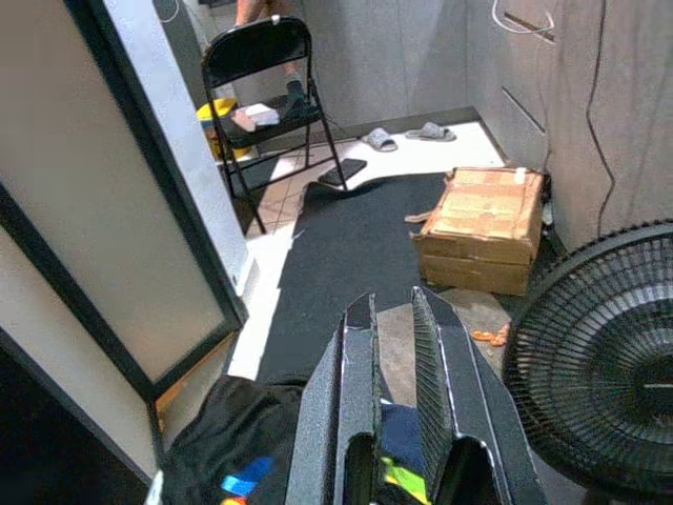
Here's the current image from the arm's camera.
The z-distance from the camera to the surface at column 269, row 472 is 34.9 cm.
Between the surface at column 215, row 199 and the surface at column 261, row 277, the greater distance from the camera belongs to the surface at column 261, row 277.
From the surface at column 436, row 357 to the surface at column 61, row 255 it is 95.5 cm.
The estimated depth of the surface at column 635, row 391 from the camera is 45.8 cm.
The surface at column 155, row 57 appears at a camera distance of 96.6 cm.
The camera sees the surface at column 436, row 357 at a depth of 8.4 cm.
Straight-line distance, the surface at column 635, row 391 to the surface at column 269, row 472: 39.0 cm.
